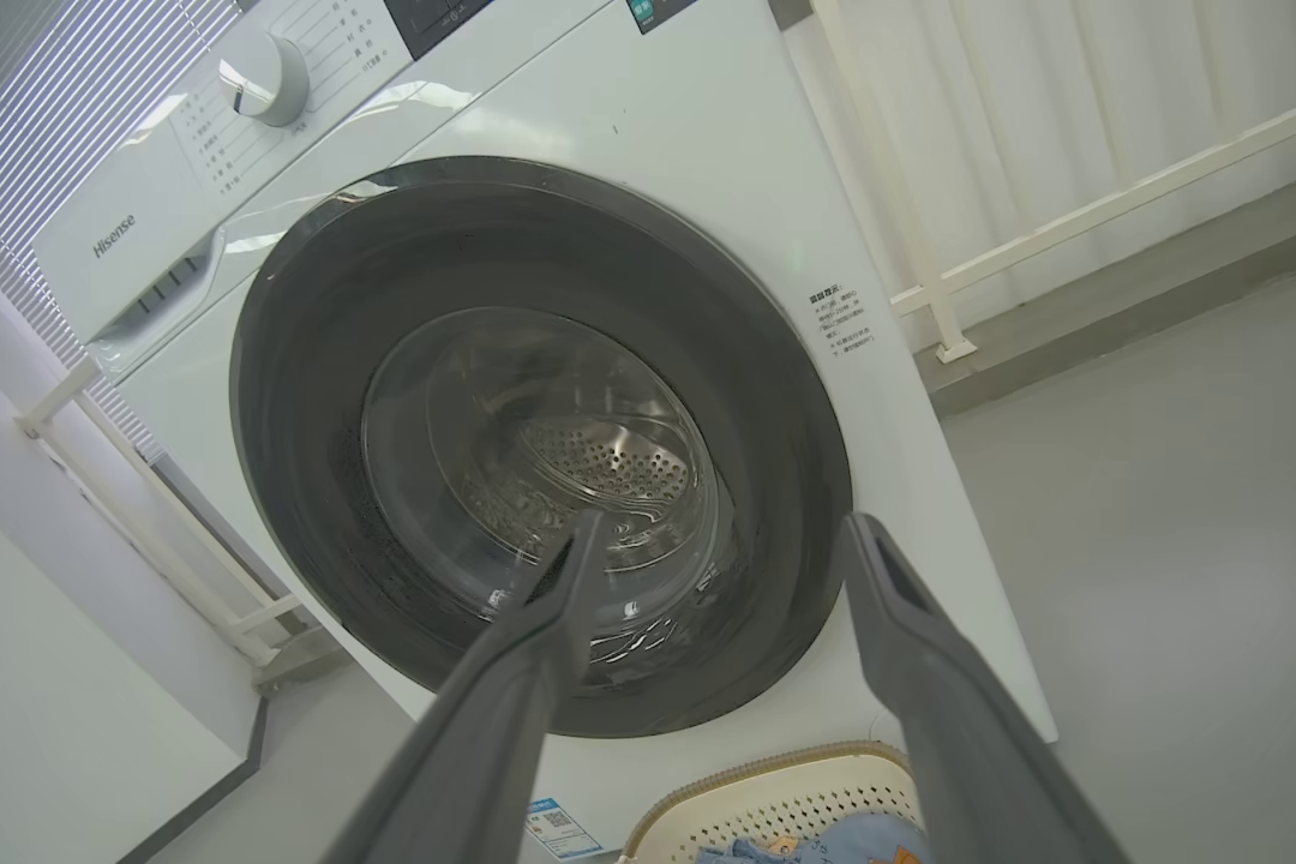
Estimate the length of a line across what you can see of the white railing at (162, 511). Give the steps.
True size: about 68.0 cm
Opposite edges: (52, 390), (264, 623)
Apparent size = sqrt((264 - 52)^2 + (623 - 390)^2) = 315 px
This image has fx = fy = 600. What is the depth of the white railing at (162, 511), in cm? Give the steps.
Distance = focal length * true size / apparent size = 600 * 68.0 / 315 = 129.5 cm
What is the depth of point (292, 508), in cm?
46.5
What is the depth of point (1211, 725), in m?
0.48
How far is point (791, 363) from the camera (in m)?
0.35
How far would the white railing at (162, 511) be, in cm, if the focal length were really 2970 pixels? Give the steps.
Distance = focal length * true size / apparent size = 2970 * 68.0 / 315 = 641.1 cm
